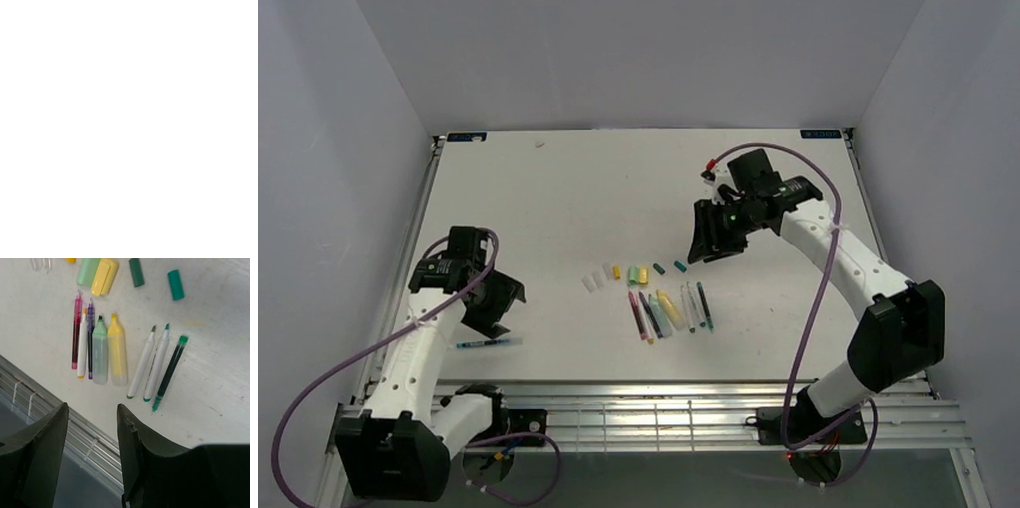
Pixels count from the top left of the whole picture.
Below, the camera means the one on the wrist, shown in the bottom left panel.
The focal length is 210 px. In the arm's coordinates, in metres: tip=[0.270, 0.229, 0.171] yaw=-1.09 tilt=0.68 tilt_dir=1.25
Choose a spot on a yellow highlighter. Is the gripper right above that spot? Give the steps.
Yellow highlighter: pixel (116, 350)
Spot straight below the gripper: (152, 357)
Gap right in the picture ≈ -0.049 m
Gap up in the picture ≈ 0.004 m
Picture right, in the arm's axes = (cos(yaw), sin(yaw)) = (cos(-1.09), sin(-1.09)) = (0.462, -0.887)
Picture up, in the arm's axes = (-sin(yaw), cos(yaw)) = (0.887, 0.462)
Move = gap right × picture right + gap up × picture up = -0.049 × (0.462, -0.887) + 0.004 × (0.887, 0.462) = (-0.019, 0.045) m
Target = tip + move = (0.270, 0.229) + (-0.019, 0.045) = (0.251, 0.274) m
Length of the move = √((-0.019)² + 0.045²) = 0.049 m
Lined up (within 0.02 m)? 0.049 ≥ 0.02, so no
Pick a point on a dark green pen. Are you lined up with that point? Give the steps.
Dark green pen: pixel (170, 372)
Spot straight below the gripper: (152, 357)
Gap right in the picture ≈ 0.024 m
Gap up in the picture ≈ -0.016 m
Picture right, in the arm's axes = (cos(yaw), sin(yaw)) = (cos(-1.09), sin(-1.09)) = (0.462, -0.887)
Picture up, in the arm's axes = (-sin(yaw), cos(yaw)) = (0.887, 0.462)
Move = gap right × picture right + gap up × picture up = 0.024 × (0.462, -0.887) + (-0.016) × (0.887, 0.462) = (-0.003, -0.029) m
Target = tip + move = (0.270, 0.229) + (-0.003, -0.029) = (0.267, 0.200) m
Length of the move = √((-0.003)² + (-0.029)²) = 0.029 m
Lined up (within 0.02 m)? 0.029 ≥ 0.02, so no
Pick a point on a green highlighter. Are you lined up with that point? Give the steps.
Green highlighter: pixel (99, 350)
Spot straight below the gripper: (152, 357)
Gap right in the picture ≈ -0.076 m
Gap up in the picture ≈ 0.000 m
Picture right, in the arm's axes = (cos(yaw), sin(yaw)) = (cos(-1.09), sin(-1.09)) = (0.462, -0.887)
Picture up, in the arm's axes = (-sin(yaw), cos(yaw)) = (0.887, 0.462)
Move = gap right × picture right + gap up × picture up = -0.076 × (0.462, -0.887) + 0.000 × (0.887, 0.462) = (-0.035, 0.067) m
Target = tip + move = (0.270, 0.229) + (-0.035, 0.067) = (0.235, 0.296) m
Length of the move = √((-0.035)² + 0.067²) = 0.076 m
Lined up (within 0.02 m)? 0.076 ≥ 0.02, so no
